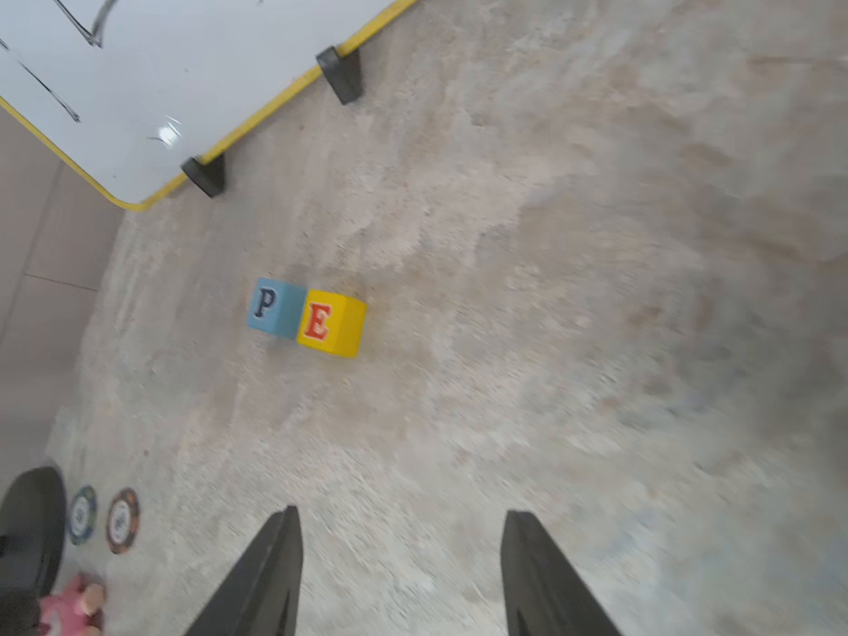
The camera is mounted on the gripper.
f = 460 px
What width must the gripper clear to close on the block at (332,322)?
Best guess: 3.5 centimetres.
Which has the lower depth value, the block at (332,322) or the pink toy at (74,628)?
The nearer one is the block.
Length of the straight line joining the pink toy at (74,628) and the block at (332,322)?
roughly 30.3 centimetres
